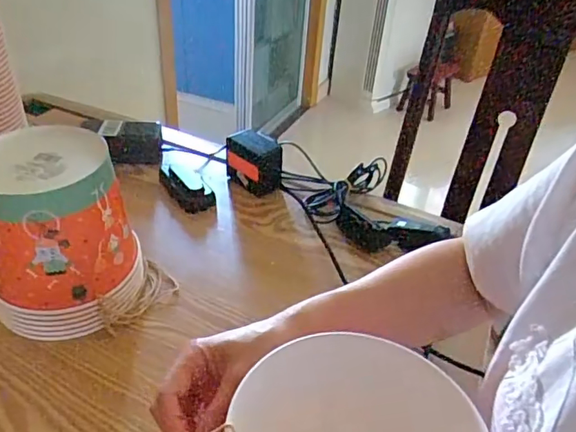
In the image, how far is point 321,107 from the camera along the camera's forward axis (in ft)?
8.77

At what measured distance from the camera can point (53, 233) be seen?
0.45m

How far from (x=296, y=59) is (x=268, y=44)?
0.24m

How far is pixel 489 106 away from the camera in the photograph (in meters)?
1.10

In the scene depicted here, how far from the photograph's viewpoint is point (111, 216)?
0.49 metres

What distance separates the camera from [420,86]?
3.776 ft

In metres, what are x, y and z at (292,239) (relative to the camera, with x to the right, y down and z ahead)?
(0.005, 0.031, 0.674)

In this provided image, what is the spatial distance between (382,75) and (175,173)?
2.10 metres

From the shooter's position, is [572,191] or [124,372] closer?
[572,191]

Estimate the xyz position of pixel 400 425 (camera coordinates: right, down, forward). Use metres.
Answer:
(0.099, 0.186, 0.463)

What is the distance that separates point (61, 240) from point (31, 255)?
0.105 ft

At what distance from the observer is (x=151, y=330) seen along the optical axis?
0.54 metres

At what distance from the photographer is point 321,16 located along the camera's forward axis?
238.2 cm

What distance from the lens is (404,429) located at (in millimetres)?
462

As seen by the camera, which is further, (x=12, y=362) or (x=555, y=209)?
(x=12, y=362)

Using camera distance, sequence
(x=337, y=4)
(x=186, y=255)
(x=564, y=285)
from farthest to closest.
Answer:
1. (x=337, y=4)
2. (x=186, y=255)
3. (x=564, y=285)

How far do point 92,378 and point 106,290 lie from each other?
0.280 feet

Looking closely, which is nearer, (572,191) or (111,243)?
(572,191)

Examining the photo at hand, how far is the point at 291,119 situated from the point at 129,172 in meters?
1.93

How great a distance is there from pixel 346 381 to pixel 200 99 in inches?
85.61

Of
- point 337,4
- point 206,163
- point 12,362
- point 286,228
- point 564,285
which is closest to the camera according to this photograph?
point 564,285

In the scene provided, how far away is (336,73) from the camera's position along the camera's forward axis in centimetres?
256.5

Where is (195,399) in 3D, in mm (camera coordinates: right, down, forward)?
(-64, 127, 351)
